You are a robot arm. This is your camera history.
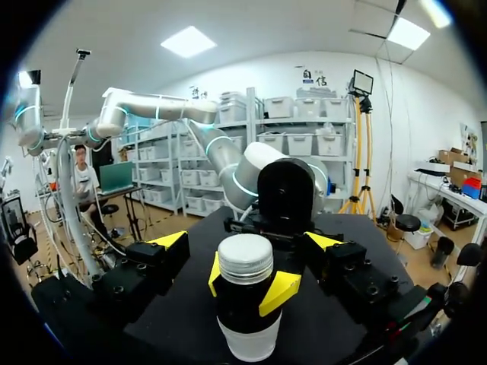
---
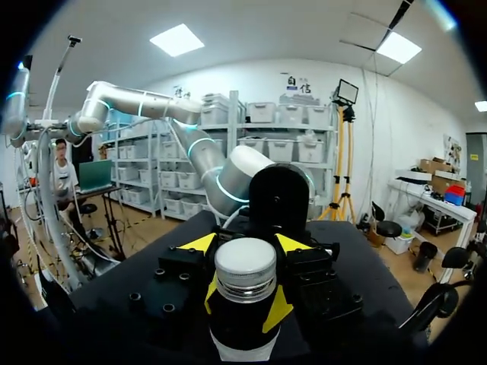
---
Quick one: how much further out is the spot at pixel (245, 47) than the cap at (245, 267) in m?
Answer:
1.62 metres
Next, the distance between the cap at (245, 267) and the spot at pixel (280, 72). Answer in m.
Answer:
2.54 metres
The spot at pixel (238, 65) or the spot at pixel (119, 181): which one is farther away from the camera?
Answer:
the spot at pixel (119, 181)
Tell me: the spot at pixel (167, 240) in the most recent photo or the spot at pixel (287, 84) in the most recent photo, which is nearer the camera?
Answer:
the spot at pixel (167, 240) in the most recent photo
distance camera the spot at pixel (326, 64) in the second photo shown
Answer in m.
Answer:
1.75 metres
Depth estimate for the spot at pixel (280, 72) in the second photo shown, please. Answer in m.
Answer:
1.96 metres
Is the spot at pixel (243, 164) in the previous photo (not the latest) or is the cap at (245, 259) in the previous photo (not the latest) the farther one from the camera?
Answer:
the spot at pixel (243, 164) in the previous photo (not the latest)
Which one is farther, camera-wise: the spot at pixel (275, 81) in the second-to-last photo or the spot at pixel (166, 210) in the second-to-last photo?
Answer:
the spot at pixel (166, 210) in the second-to-last photo
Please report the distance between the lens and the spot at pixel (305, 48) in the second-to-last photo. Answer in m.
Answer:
1.63 metres
